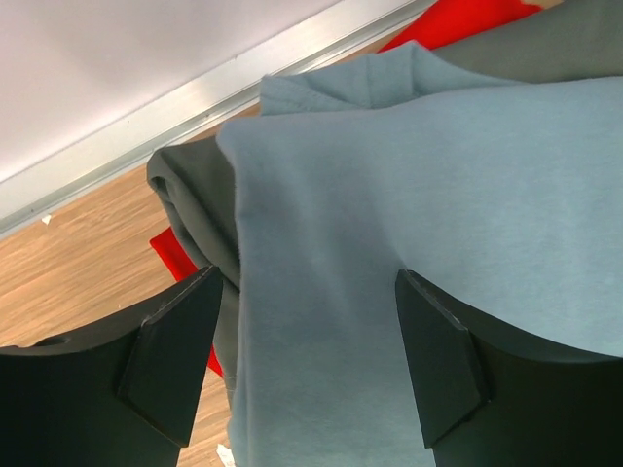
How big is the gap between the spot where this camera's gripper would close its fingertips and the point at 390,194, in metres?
0.05

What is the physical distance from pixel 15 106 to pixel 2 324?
133 mm

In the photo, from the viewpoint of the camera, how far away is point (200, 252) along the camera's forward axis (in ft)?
0.58

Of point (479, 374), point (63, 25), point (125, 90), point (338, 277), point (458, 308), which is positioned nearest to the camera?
point (479, 374)

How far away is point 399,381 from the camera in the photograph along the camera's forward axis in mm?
154

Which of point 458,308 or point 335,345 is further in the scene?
point 335,345

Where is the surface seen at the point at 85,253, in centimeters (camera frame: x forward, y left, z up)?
(23.3, 14.0, -1.3)

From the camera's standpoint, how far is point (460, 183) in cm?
15.5

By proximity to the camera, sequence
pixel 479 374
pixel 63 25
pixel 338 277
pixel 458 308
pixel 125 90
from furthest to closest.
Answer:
1. pixel 125 90
2. pixel 63 25
3. pixel 338 277
4. pixel 458 308
5. pixel 479 374

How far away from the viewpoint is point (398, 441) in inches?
6.06

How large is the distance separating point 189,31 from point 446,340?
205 millimetres

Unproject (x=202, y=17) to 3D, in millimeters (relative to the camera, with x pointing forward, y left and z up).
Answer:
(205, 60, 117)

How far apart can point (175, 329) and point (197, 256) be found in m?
0.07

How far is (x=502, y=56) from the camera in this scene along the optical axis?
16.9 centimetres

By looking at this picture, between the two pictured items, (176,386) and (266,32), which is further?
(266,32)

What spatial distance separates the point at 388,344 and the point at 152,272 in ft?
0.50

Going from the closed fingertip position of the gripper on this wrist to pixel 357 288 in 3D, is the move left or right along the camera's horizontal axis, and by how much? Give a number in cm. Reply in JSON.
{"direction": "right", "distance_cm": 2.1}

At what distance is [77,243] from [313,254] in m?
0.17

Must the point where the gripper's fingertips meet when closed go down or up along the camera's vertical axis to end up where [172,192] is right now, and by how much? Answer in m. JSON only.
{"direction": "up", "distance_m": 0.037}

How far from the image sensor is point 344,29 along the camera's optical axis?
225mm

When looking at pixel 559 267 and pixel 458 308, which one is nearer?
pixel 458 308

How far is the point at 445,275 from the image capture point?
156 mm

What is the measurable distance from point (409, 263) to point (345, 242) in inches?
1.09

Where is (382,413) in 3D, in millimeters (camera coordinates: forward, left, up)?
(153, -28, -73)

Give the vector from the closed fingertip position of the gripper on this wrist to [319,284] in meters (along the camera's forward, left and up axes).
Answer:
(0.001, -0.005, -0.002)

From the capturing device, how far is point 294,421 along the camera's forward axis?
0.15 metres

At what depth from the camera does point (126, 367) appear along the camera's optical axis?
0.08 m
